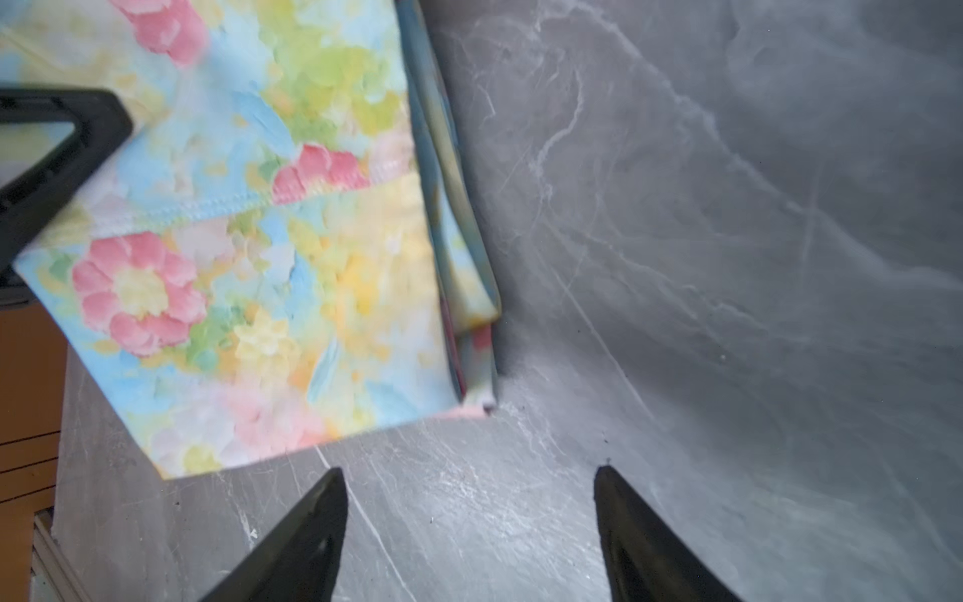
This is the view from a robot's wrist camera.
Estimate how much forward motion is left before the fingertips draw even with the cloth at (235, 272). 0.072 metres.
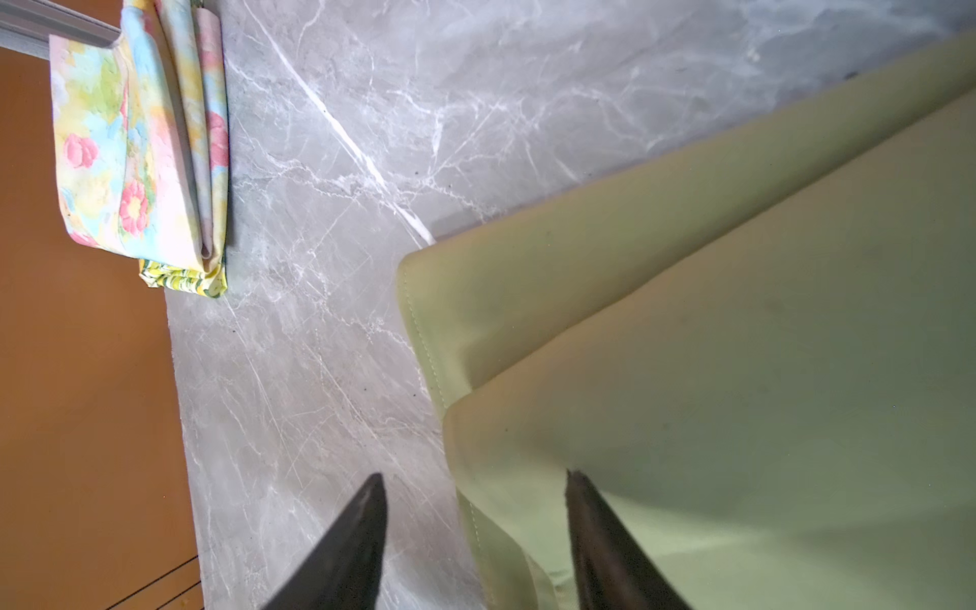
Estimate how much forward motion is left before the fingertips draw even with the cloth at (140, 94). 0.229 metres.
